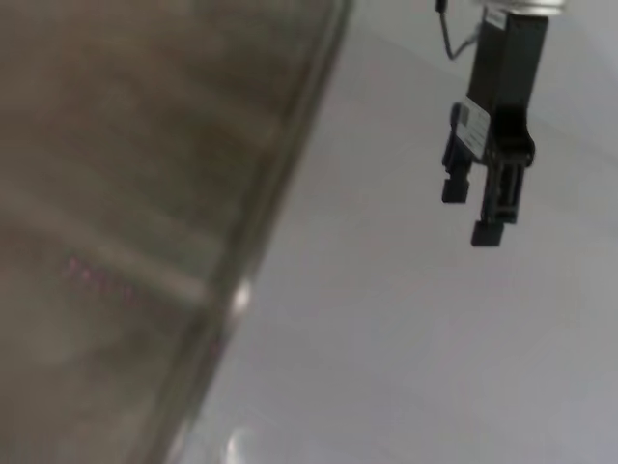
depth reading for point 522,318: 24 in
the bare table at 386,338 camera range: 23 in
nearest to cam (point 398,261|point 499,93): point 499,93
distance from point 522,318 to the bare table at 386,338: 6 in
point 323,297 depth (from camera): 23 in
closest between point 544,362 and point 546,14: point 546,14
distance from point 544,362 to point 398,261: 7 in
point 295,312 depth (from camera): 22 in
